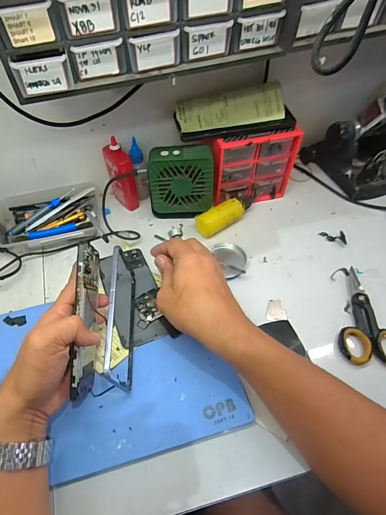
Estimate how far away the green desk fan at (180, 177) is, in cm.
50.9
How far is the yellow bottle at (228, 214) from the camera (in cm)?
51.9
